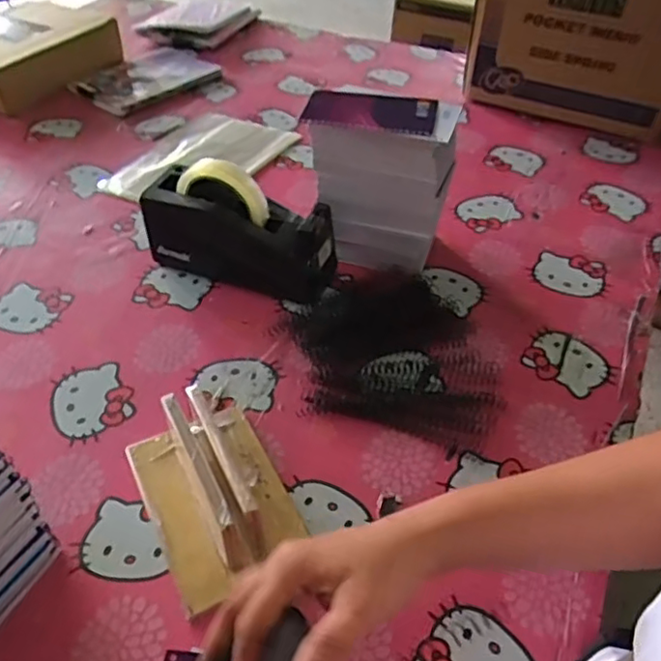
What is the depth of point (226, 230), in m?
0.646
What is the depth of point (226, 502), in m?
0.458
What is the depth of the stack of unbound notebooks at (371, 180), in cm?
69.1
